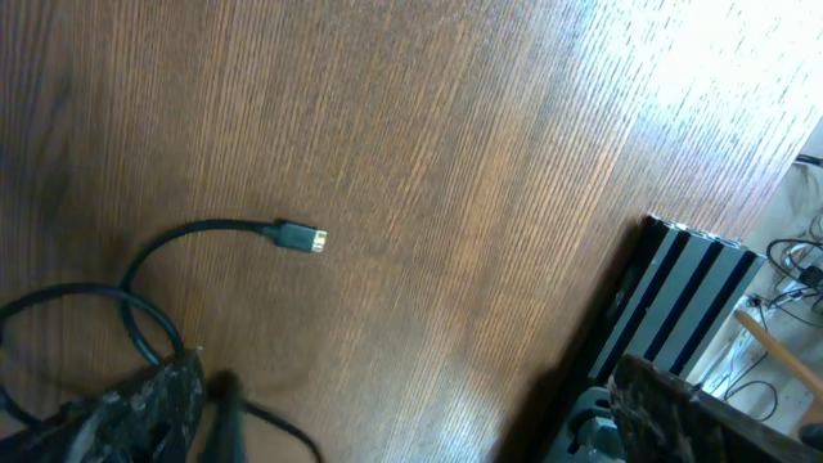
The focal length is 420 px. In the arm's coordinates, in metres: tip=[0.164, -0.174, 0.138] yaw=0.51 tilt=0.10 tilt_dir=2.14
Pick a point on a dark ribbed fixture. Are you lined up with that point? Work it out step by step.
Dark ribbed fixture: at (669, 296)
Where the gripper would land: (410, 205)
Offset right in the picture ≈ 0.147 m
Offset up in the picture ≈ -0.048 m
Picture right, in the arm's axes = (cos(yaw), sin(yaw)) = (cos(0.51), sin(0.51)) = (0.873, 0.488)
Picture up, in the arm's axes = (-sin(yaw), cos(yaw)) = (-0.488, 0.873)
Move = offset right × picture right + offset up × picture up = 0.147 × (0.873, 0.488) + (-0.048) × (-0.488, 0.873) = (0.152, 0.030) m
Goal = tip + move = (0.164, -0.174) + (0.152, 0.030) = (0.316, -0.144) m
Distance to move = √(0.152² + 0.030²) = 0.155 m
Lined up (within 0.02 m)? 0.155 ≥ 0.02, so no
